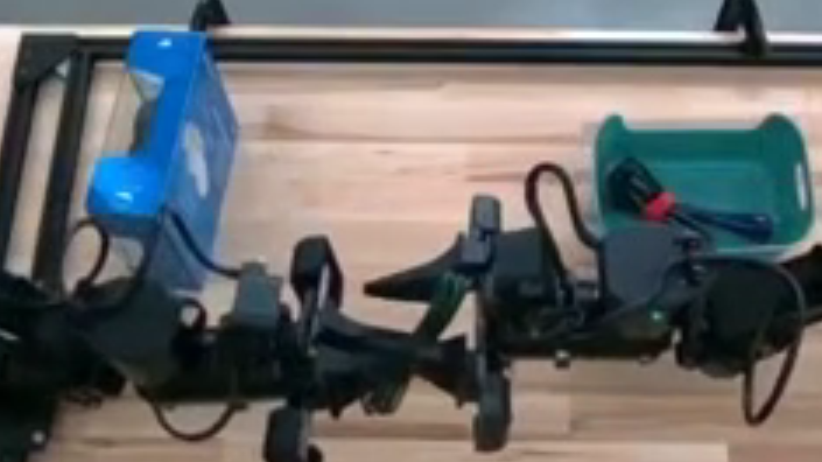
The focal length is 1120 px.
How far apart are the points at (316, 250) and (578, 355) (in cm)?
21.1
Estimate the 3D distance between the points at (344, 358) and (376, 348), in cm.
3.7
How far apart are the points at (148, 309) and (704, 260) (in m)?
0.36
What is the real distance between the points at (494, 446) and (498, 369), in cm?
5.4
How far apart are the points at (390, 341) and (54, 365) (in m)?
0.24
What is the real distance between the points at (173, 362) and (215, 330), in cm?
4.9
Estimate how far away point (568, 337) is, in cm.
76.1
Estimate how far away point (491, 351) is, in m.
0.76
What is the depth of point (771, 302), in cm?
75.2
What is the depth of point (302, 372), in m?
0.78
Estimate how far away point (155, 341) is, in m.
0.74
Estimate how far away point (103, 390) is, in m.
0.78
